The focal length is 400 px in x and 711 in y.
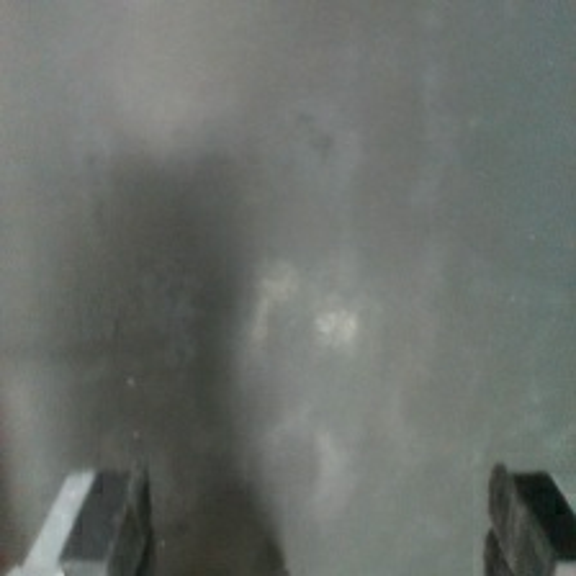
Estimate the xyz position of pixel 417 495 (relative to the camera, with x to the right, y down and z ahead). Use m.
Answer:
(0.054, 0.051, 0.175)

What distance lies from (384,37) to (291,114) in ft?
0.098

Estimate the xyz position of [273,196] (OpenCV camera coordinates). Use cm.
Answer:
(-0.6, -1.5, 12.7)

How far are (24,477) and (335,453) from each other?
4.32 inches

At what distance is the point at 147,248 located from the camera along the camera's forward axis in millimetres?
124

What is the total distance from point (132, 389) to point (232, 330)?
0.115 feet

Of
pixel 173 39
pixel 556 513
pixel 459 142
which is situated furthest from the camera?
pixel 459 142

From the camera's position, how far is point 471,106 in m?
0.131

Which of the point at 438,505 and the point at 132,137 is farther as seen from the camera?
the point at 438,505

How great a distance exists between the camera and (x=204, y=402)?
0.142m

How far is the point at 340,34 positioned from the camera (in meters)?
0.117

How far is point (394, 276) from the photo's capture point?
5.62 inches

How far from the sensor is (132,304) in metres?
0.128

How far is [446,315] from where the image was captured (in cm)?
15.2

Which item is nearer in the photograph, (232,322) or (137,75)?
(137,75)

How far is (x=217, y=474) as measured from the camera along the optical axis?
0.152 meters

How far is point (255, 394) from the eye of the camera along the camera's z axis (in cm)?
14.5

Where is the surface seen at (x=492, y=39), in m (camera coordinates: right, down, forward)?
(0.062, -0.042, 0.126)

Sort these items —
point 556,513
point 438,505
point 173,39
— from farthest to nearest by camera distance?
point 438,505 → point 173,39 → point 556,513

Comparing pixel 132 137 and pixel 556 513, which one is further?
pixel 132 137

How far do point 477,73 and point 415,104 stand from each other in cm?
2.0

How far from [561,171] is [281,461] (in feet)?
0.385
